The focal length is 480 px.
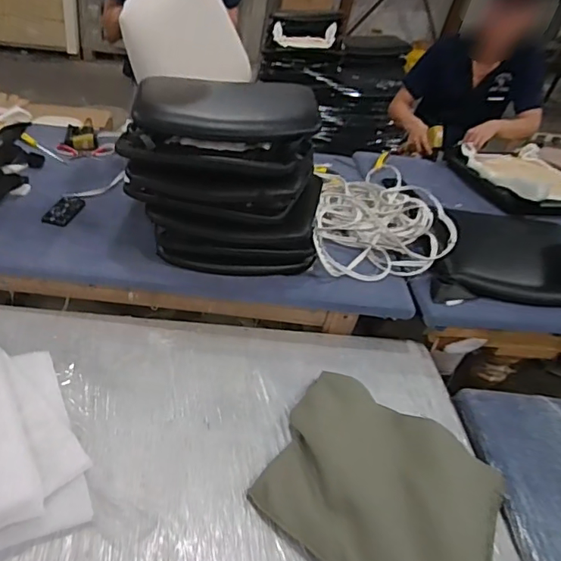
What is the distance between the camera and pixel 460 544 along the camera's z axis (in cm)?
90.8

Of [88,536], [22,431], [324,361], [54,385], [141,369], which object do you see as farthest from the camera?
[324,361]

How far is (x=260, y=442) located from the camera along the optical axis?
41.63 inches

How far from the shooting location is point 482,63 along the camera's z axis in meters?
2.273

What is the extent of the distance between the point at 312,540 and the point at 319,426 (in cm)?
26.4

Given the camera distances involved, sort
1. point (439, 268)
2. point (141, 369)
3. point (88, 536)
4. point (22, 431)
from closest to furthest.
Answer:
point (88, 536), point (22, 431), point (141, 369), point (439, 268)

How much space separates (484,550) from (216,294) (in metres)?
0.876

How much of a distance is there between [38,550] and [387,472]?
0.730 metres

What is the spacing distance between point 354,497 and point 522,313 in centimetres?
75.6

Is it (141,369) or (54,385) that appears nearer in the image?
(54,385)

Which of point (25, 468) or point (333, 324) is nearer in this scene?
point (25, 468)

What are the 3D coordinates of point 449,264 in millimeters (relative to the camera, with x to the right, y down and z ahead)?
(442, -20, 1485)

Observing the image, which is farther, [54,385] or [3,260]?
[3,260]

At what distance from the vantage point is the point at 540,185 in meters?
1.781

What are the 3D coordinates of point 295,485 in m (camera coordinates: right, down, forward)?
(0.031, 0.423, 0.945)

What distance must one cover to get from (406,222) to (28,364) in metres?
1.190

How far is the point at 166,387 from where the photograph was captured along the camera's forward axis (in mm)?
1142

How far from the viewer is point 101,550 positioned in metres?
0.768

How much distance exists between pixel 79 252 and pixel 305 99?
2.382ft

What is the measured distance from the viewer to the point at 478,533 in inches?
37.25

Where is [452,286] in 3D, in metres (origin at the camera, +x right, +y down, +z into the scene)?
(0.441, 0.039, 1.442)

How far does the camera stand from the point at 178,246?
1.330 meters

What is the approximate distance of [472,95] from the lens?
91.83 inches
